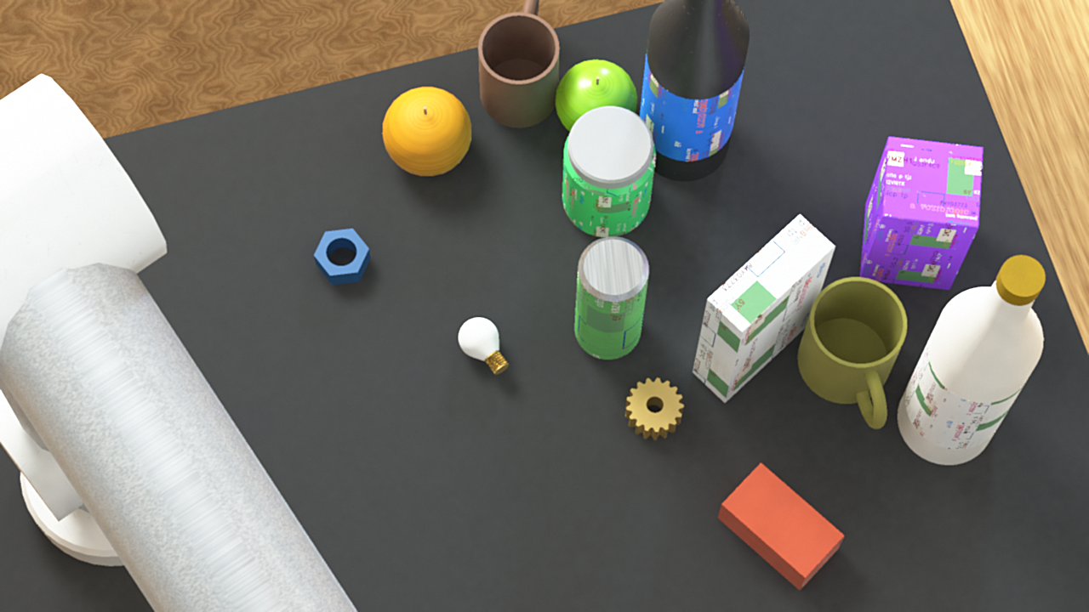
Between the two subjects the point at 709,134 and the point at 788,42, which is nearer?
the point at 709,134

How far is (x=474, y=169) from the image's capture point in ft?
6.17

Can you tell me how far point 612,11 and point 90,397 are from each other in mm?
1622

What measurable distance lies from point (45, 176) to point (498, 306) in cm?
77.6

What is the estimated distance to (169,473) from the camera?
1100 mm

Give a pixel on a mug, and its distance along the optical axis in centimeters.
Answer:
(519, 67), 191.2 centimeters

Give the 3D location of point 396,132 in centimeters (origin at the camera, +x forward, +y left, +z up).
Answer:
(183.0, 11.8, 13.9)

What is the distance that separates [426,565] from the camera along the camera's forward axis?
1.76 meters

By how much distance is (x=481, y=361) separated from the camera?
1820mm

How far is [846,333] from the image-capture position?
5.993 feet

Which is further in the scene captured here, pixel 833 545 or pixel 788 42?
pixel 788 42

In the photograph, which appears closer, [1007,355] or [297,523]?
[297,523]

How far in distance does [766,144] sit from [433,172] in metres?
0.28

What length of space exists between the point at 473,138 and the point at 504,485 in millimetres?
302

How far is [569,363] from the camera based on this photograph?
1.82 metres

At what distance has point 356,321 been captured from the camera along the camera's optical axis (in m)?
1.83

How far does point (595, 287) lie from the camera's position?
66.91 inches

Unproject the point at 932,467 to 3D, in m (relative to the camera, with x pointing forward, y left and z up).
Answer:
(1.791, -0.304, -0.126)
